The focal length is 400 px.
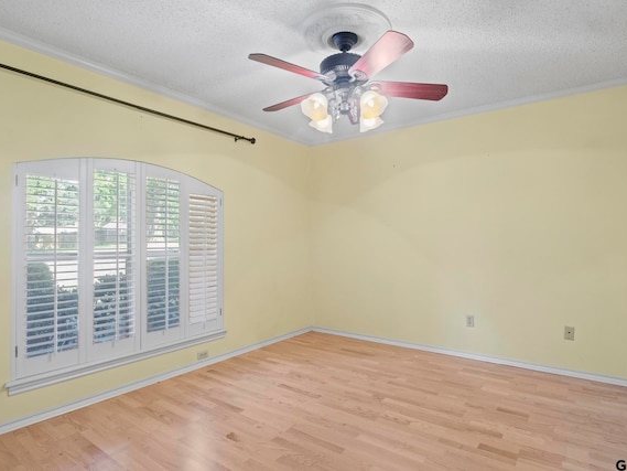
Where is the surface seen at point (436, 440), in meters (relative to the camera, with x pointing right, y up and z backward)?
(0.77, -1.27, -2.44)

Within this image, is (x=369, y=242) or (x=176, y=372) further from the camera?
(x=369, y=242)

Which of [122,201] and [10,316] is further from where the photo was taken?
[122,201]

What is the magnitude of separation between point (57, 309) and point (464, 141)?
3789mm

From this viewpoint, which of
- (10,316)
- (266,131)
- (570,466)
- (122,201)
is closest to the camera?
(570,466)

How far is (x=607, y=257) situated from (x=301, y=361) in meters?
2.85

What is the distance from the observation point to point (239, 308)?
4135mm

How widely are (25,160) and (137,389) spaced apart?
1.90m

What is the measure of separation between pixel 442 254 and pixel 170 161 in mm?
2788

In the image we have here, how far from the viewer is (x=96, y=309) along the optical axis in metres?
3.03

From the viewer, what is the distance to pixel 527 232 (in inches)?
141

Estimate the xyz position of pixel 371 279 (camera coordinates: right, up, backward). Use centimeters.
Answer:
(68, -51, -459)

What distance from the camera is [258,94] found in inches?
140

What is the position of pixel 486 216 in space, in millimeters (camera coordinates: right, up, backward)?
(1679, 182, -3797)

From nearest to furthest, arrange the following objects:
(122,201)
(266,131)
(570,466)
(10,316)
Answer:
(570,466) → (10,316) → (122,201) → (266,131)

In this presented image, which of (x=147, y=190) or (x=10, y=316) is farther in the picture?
(x=147, y=190)

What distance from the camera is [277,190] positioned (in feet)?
15.3

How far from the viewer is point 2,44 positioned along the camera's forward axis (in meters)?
2.64

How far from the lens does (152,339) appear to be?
338 centimetres

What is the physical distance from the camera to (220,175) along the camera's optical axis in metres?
3.97

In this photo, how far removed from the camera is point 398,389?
3170 mm

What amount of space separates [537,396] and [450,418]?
2.73 feet

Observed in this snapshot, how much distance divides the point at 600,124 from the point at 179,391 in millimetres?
4121
